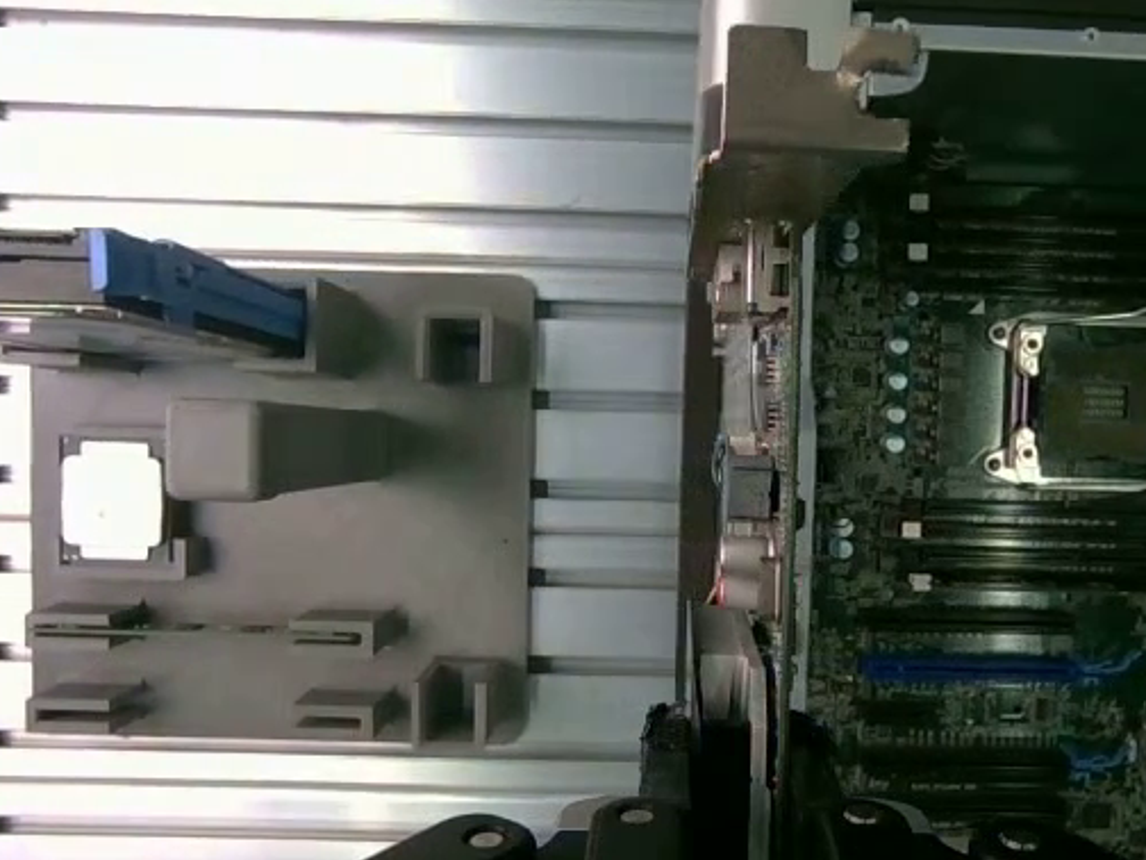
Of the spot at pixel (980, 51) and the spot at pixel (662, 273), the spot at pixel (980, 51) is higher.
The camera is forty centimetres above the tabletop.
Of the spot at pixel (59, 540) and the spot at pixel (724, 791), the spot at pixel (724, 791) is higher.
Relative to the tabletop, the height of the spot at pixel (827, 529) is two centimetres.
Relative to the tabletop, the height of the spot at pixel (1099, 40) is sixteen centimetres.
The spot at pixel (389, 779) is zero centimetres above the tabletop.
